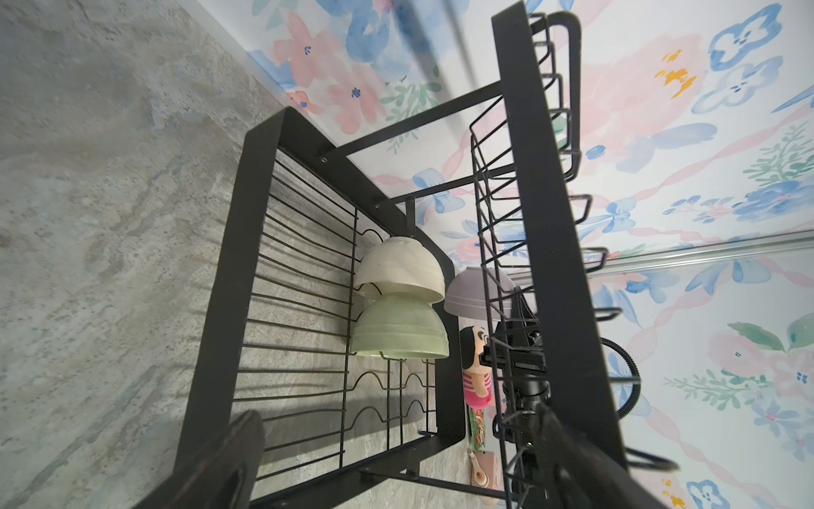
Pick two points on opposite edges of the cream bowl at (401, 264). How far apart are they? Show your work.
Physical span: about 9.5 cm
Edge pixels: (358, 266), (441, 271)
Span in the image = sqrt((441 - 358)^2 + (271 - 266)^2) = 83 px
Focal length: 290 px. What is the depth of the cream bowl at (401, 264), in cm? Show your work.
Distance from the camera = focal length * physical span / span in the image = 290 * 9.5 / 83 = 33.2 cm
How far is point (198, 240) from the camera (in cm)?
21.8
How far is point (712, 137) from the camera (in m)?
0.420
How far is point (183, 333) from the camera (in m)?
0.201
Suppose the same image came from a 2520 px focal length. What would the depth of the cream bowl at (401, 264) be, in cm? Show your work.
Distance from the camera = focal length * physical span / span in the image = 2520 * 9.5 / 83 = 288.4 cm
